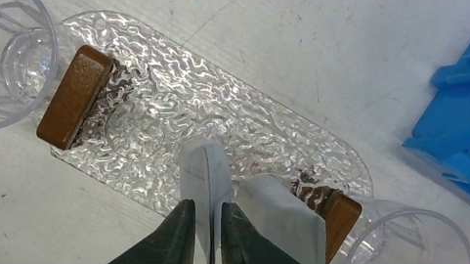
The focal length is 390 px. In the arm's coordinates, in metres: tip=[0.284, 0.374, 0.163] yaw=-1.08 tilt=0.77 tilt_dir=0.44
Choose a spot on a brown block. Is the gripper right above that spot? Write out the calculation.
Brown block: pixel (86, 75)
Spot straight below the gripper: (199, 166)
Offset right in the picture ≈ -0.064 m
Offset up in the picture ≈ 0.060 m
Picture right, in the arm's axes = (cos(yaw), sin(yaw)) = (cos(-1.08), sin(-1.08)) = (0.471, -0.882)
Picture up, in the arm's axes = (-sin(yaw), cos(yaw)) = (0.882, 0.471)
Move = offset right · picture right + offset up · picture up = -0.064 · (0.471, -0.882) + 0.060 · (0.882, 0.471) = (0.023, 0.085) m
Goal = tip + move = (0.284, 0.374) + (0.023, 0.085) = (0.307, 0.459) m
Distance to move = √(0.023² + 0.085²) = 0.088 m
Lined up (within 0.02 m)? 0.088 ≥ 0.02, so no
